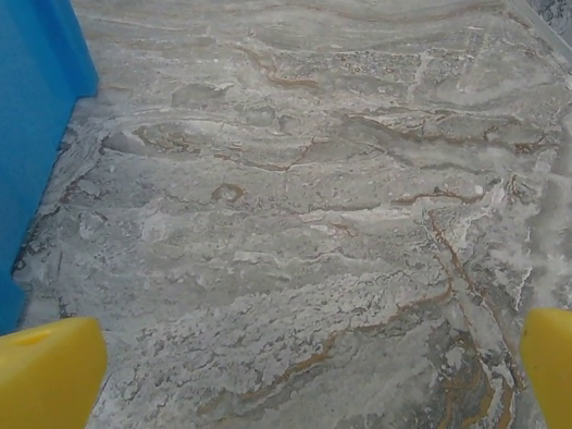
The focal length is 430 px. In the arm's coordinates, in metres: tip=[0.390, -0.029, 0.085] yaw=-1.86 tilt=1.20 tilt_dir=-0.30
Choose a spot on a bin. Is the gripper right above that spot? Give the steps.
Bin: at (25, 62)
Spot straight below the gripper: (307, 415)
Offset right in the image ≈ -0.129 m
Offset up in the image ≈ 0.133 m
Image right, in the arm's axes = (cos(yaw), sin(yaw)) = (cos(-1.86), sin(-1.86)) = (-0.285, -0.958)
Image up, in the arm's axes = (-sin(yaw), cos(yaw)) = (0.958, -0.285)
Move = offset right * image right + offset up * image up = -0.129 * (-0.285, -0.958) + 0.133 * (0.958, -0.285) = (0.164, 0.086) m
New position = tip + move = (0.390, -0.029) + (0.164, 0.086) = (0.554, 0.057) m
Length of the move = sqrt(0.164^2 + 0.086^2) = 0.185 m
Lined up (within 0.02 m)? 0.185 >= 0.02, so no
